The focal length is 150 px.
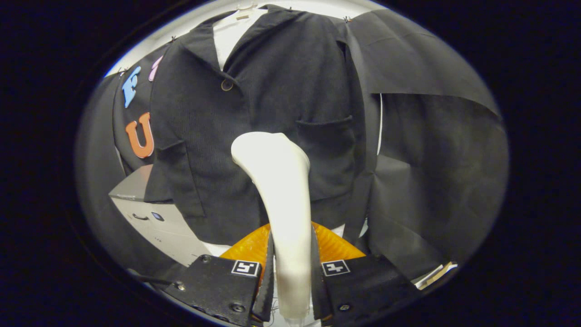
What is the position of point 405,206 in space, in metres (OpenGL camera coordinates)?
(0.594, -0.249, -0.584)

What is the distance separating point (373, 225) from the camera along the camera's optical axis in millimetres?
807

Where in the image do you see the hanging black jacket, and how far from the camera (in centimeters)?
(272, 113), 19.4 centimeters

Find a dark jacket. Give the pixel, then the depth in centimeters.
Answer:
(254, 113), 18.9 centimeters

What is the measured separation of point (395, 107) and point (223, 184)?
2.600ft

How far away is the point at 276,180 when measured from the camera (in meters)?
0.128

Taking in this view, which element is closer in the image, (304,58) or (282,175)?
(282,175)

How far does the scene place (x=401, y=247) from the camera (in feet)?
1.812

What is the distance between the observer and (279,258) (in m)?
0.094

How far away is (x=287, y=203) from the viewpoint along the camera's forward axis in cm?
11.9

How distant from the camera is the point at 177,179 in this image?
0.646ft

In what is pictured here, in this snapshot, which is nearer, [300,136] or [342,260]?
[342,260]

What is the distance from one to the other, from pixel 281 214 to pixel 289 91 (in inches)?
7.26

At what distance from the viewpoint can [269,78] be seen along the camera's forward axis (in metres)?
0.175

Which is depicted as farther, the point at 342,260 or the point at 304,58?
the point at 304,58

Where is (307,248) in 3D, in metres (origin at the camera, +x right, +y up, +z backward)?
(0.010, -0.076, -0.099)

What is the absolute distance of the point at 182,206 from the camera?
0.215 m

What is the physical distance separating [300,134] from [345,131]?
0.240ft

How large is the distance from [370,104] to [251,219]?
0.795 m
